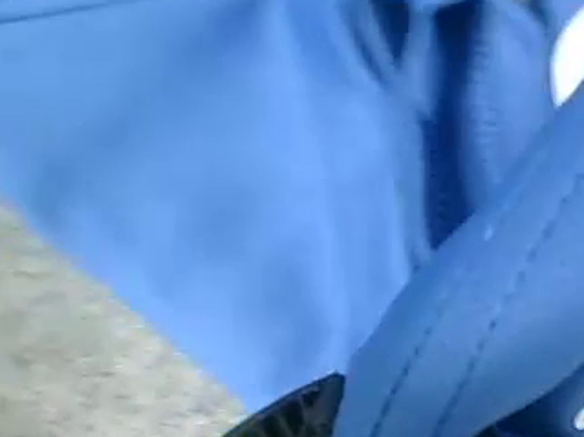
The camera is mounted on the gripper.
Q1. Which is more close to camera, the spot at pixel (x=11, y=395) or the spot at pixel (x=21, y=46)?
A1. the spot at pixel (x=21, y=46)

Q2. please estimate depth for the spot at pixel (x=110, y=426)
Measure in inches.
A2. 8.5 inches

Q3. Quick one: depth of the spot at pixel (x=127, y=359), in inches?
A3. 8.2 inches

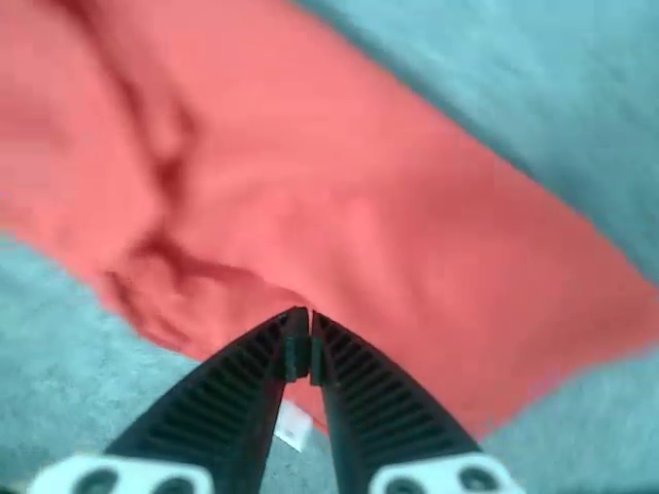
Q4. Which is more close to camera, the red shirt at (x=413, y=206) or the spot at pixel (x=562, y=460)?
A4. the red shirt at (x=413, y=206)

Q5. please estimate depth for the spot at pixel (x=145, y=458)
Measure in inches.
A5. 3.0 inches

Q6. Quick one: depth of the spot at pixel (x=90, y=377), in inches?
A6. 8.7 inches

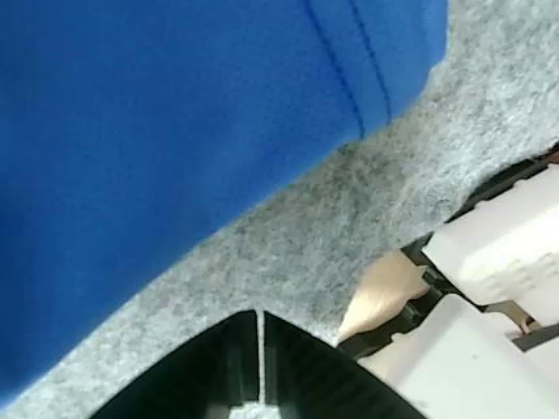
Q7. Which is more close to camera, the spot at pixel (x=543, y=188) or the spot at pixel (x=162, y=366)?
A7. the spot at pixel (x=162, y=366)

Q8. please estimate depth for the spot at pixel (x=444, y=388)
Measure in inches.
A8. 5.8 inches

Q9. Quick one: depth of the spot at pixel (x=397, y=234), in inches?
A9. 6.5 inches

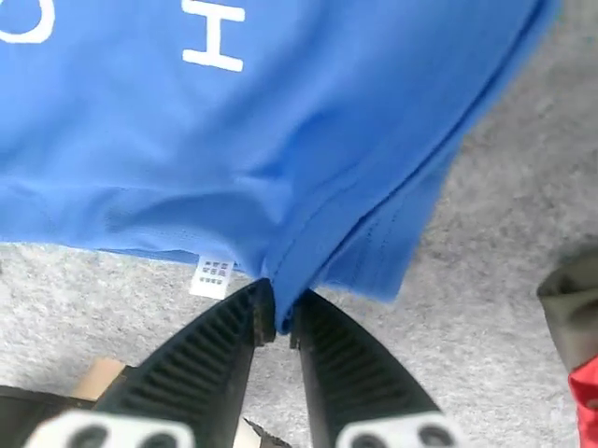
Q10. Which is more close to camera, the white label at (x=215, y=274) or the dark olive cloth at (x=571, y=288)?
A10. the dark olive cloth

Q11. please estimate depth for the blue shirt at (x=280, y=141)
Measure in inches.
A11. 5.6 inches

Q12. Quick one: depth of the spot at pixel (x=69, y=283), in inches?
A12. 8.5 inches

